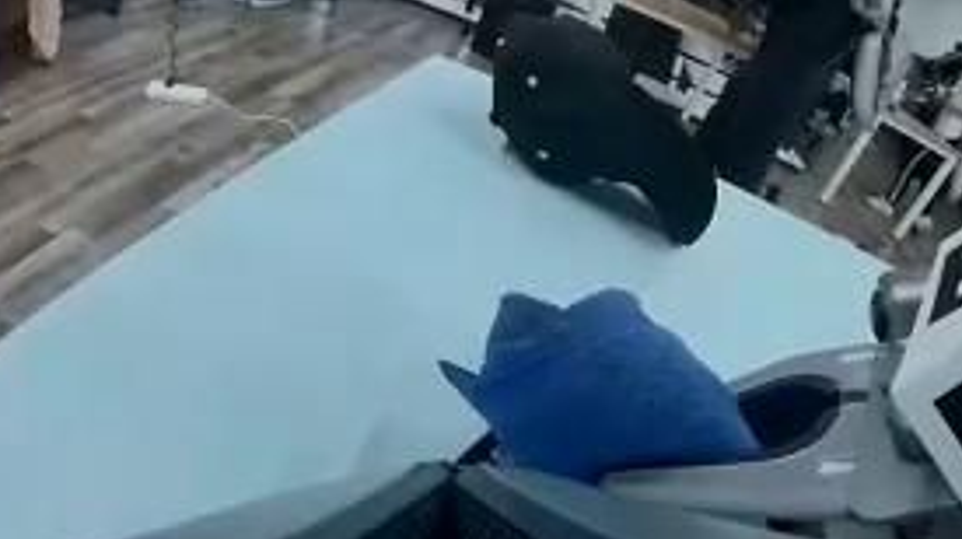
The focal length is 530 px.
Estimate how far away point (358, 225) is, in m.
0.36
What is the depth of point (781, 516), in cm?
13.2
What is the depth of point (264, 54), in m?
2.30
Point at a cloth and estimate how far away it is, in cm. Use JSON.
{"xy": [596, 372], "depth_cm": 18.3}
